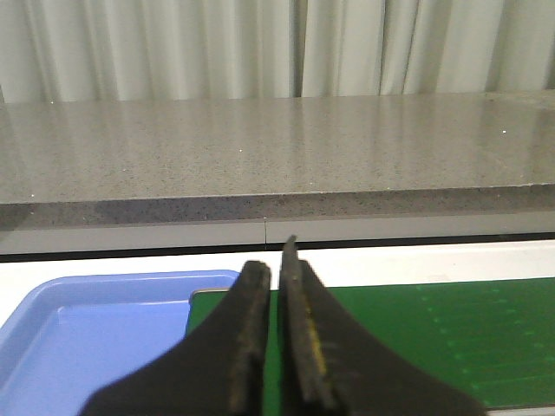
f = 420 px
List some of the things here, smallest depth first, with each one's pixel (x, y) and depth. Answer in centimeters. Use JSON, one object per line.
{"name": "green tray", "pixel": [492, 341], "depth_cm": 36.9}
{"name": "blue tray", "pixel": [69, 338], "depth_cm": 48.1}
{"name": "white curtain", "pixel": [59, 50], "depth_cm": 107.6}

